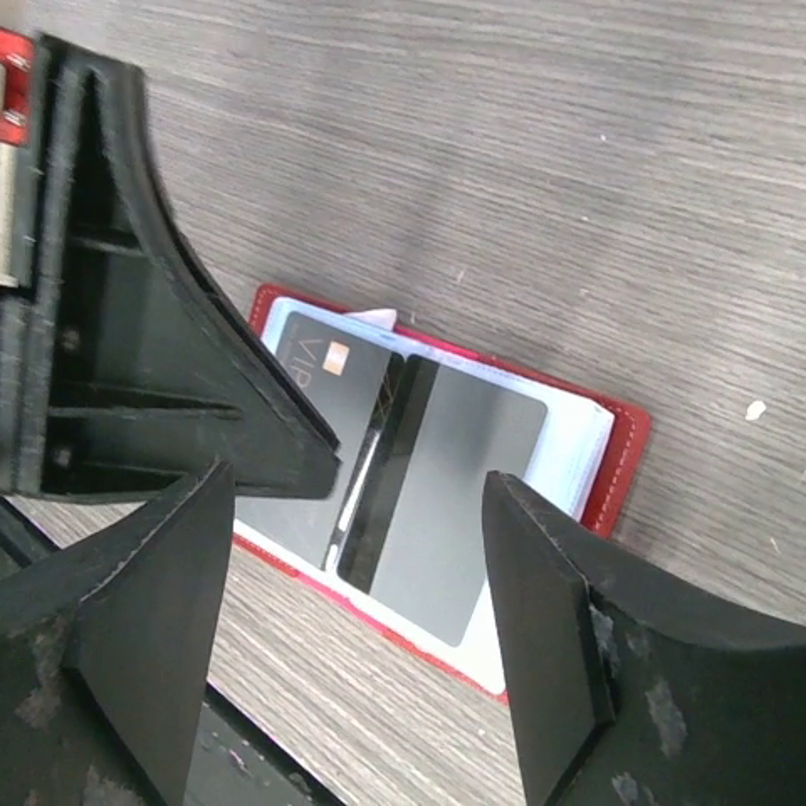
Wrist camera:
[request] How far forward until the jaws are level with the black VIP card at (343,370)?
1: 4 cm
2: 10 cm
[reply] 2
